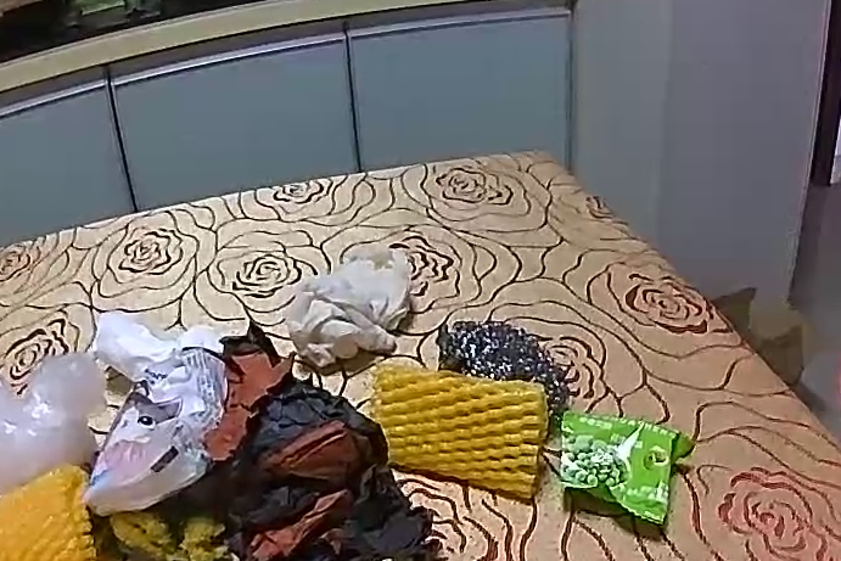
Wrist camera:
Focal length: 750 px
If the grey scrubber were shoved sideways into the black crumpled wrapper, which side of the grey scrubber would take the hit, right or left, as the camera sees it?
Left.
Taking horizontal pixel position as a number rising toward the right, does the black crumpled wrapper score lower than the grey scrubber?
Yes.
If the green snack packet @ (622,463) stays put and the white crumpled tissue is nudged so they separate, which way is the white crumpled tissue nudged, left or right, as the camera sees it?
Left.
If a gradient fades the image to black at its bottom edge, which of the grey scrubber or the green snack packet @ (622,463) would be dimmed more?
The green snack packet.
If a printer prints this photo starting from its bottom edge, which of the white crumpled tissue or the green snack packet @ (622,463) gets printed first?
The green snack packet.
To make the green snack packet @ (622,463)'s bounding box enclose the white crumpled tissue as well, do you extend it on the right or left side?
Left.
